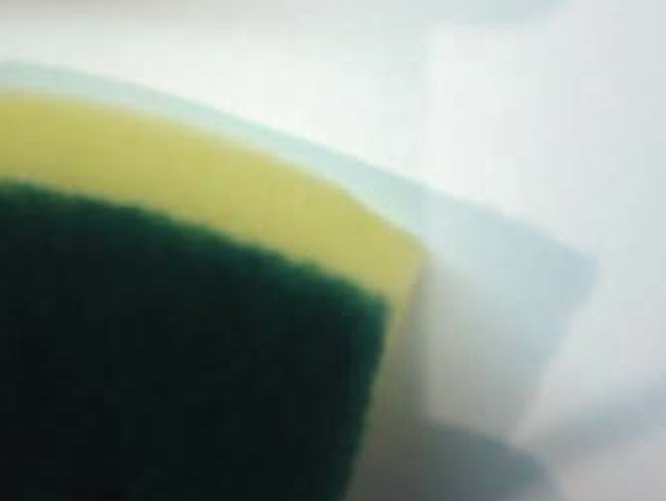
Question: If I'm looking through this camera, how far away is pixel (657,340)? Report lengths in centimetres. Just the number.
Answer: 8.3

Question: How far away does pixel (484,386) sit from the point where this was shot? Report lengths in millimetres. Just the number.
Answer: 89

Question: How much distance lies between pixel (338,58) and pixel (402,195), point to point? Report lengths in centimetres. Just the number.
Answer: 1.5

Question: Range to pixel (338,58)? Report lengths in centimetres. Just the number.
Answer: 8.8

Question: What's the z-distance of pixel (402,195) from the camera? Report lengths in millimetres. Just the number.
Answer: 89

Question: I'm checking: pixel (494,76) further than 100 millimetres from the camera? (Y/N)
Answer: N

